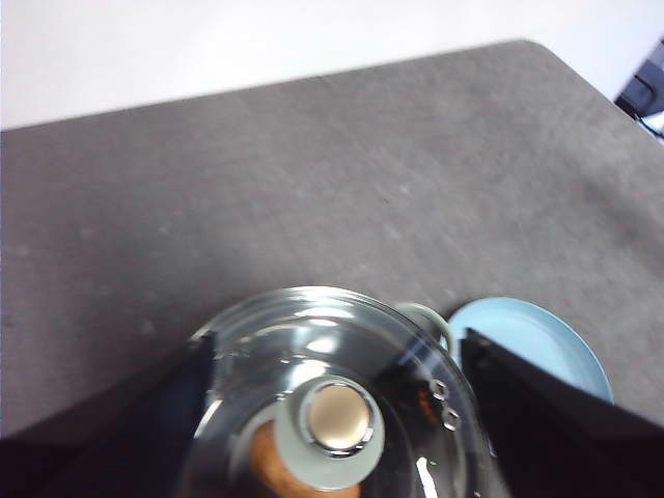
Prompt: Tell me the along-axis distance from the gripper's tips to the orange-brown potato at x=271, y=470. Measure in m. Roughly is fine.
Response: 0.15 metres

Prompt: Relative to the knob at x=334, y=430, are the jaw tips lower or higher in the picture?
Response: Higher

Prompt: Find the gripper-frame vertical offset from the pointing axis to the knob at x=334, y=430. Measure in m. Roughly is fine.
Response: Down by 0.13 metres

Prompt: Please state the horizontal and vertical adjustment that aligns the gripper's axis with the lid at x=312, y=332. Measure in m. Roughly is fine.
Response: Left by 0.02 metres, down by 0.14 metres

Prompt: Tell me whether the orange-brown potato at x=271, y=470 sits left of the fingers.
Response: Yes

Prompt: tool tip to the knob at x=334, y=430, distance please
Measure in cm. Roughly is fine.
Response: 17 centimetres

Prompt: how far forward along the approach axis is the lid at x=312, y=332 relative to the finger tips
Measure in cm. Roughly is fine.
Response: 24 centimetres

